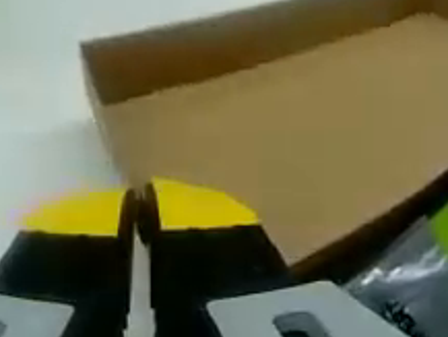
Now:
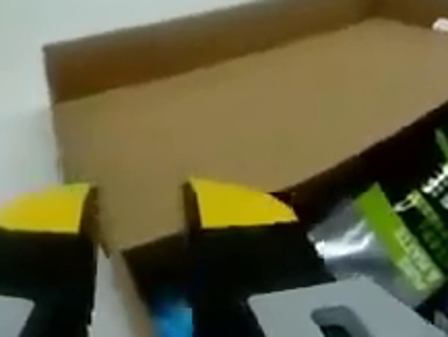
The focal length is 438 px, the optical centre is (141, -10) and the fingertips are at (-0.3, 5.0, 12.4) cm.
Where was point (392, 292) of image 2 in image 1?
out of view
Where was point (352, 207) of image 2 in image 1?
[427, 227]
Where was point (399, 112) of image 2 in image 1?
out of view
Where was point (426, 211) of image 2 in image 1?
out of view
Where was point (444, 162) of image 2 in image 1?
out of view
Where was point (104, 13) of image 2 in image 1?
[135, 9]
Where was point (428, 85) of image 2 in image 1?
out of view
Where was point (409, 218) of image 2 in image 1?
out of view
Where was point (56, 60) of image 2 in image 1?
[95, 58]
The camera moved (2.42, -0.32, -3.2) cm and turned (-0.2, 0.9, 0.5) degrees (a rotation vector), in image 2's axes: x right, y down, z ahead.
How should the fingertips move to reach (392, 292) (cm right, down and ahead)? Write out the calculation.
Match in image 1: out of view, so can't triangulate
Depth by eye ~ 15.1 cm
Right of the camera ~ 12.5 cm
Down from the camera ~ 14.9 cm
From the fingertips = (right, down, depth) - fingertips = (12.5, 14.9, 15.1) - (-0.3, 5.0, 12.4) = (12.8, 9.9, 2.7) cm
Between the fingers? no
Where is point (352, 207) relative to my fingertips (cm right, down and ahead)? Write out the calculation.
Match in image 1: (427, 227)
Lens distortion: too large to triangulate
Depth by eye ~ 18.8 cm
Right of the camera ~ 10.9 cm
Down from the camera ~ 11.3 cm
From the fingertips = (right, down, depth) - fingertips = (10.9, 11.3, 18.8) - (-0.3, 5.0, 12.4) = (11.2, 6.3, 6.4) cm
Between the fingers? no
